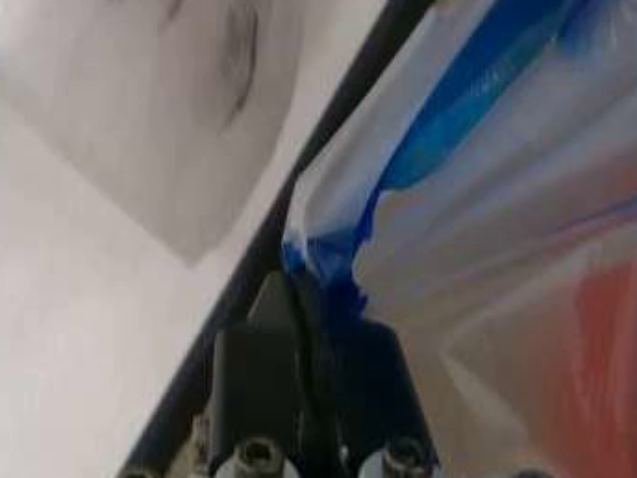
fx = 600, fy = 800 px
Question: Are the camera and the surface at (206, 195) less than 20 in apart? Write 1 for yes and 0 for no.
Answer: 1

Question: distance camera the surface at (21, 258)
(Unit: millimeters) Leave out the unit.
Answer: 304

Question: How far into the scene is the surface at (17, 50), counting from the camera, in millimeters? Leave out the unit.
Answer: 214

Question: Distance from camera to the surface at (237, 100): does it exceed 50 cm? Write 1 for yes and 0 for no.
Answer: 0

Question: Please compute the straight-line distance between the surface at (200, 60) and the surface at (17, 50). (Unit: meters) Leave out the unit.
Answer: 0.08

